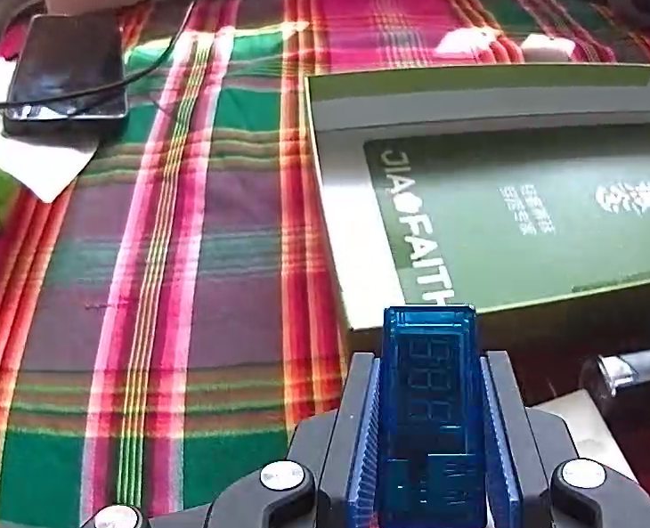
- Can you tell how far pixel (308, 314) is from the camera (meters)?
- Approximately 0.209 m.
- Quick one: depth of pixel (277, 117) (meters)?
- Approximately 0.289 m.
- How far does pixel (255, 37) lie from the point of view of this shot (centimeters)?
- Approximately 35.2 cm.
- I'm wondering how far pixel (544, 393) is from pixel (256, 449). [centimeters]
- Approximately 10.2 cm.
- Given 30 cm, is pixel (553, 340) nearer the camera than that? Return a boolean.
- True
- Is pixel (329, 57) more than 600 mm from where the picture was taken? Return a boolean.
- False
